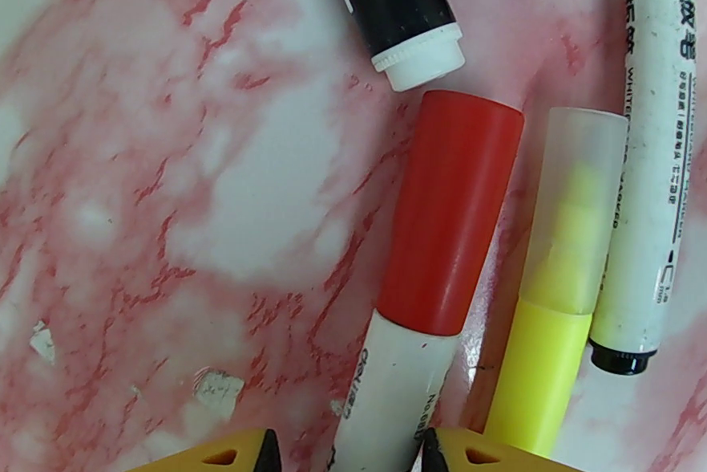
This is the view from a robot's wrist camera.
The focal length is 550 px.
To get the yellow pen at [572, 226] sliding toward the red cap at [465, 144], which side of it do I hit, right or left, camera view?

Right.

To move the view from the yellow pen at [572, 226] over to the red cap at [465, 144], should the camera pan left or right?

Left.

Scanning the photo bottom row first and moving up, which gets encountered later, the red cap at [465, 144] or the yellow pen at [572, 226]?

The red cap.

